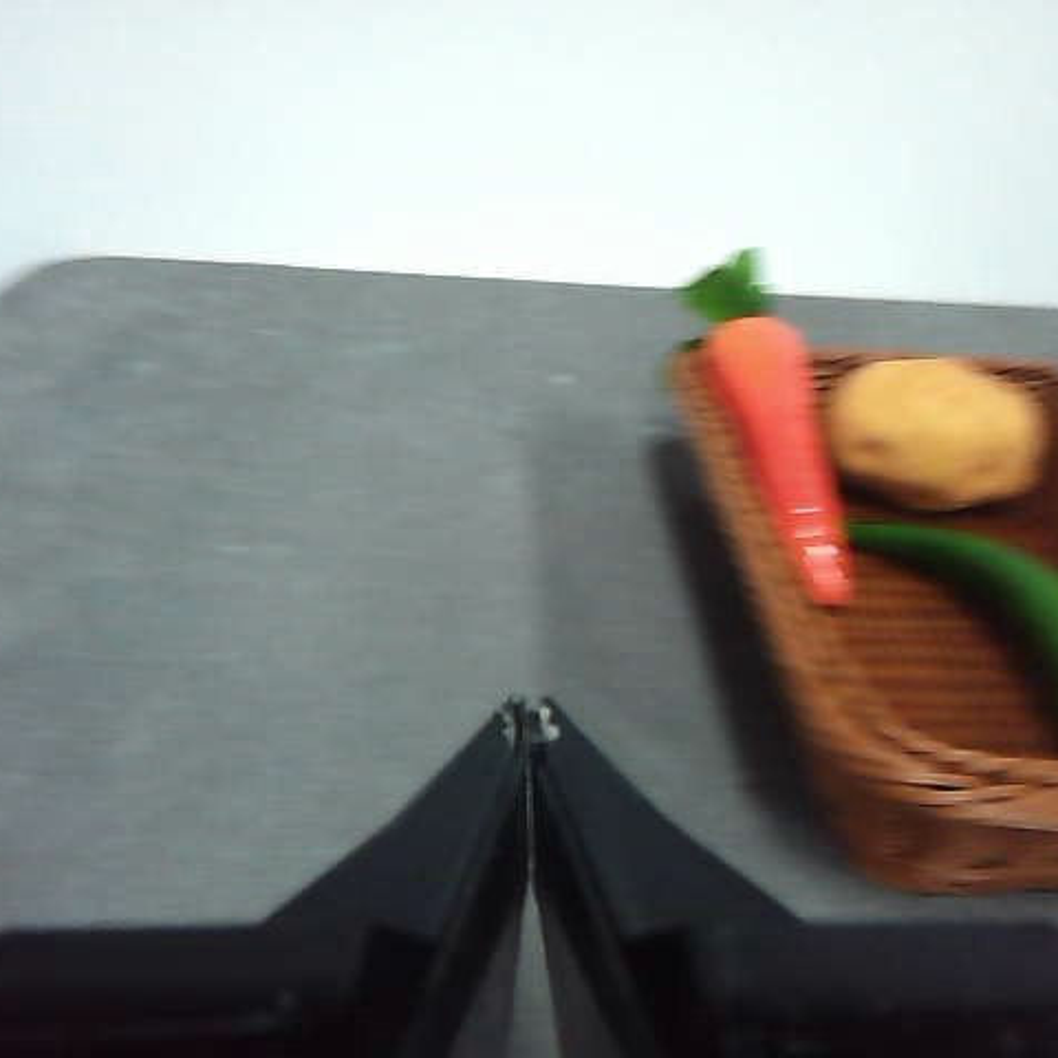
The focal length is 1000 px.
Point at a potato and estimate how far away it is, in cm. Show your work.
Location: (937, 433)
Edge pixels: (936, 358), (936, 510)
Apparent span = 510 - 358 = 152 px
Actual span ~ 6.7 cm
Distance from the camera = focal length * actual span / apparent span = 1000 * 6.7 / 152 = 44.1 cm
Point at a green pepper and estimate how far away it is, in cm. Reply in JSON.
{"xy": [1043, 629], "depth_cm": 32.9}
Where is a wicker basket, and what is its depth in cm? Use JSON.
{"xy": [911, 796], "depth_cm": 22.7}
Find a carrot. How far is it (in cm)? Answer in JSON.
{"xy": [783, 441], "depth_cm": 40.0}
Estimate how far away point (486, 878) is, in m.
0.093
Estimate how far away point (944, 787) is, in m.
0.225
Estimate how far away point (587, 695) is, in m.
0.337
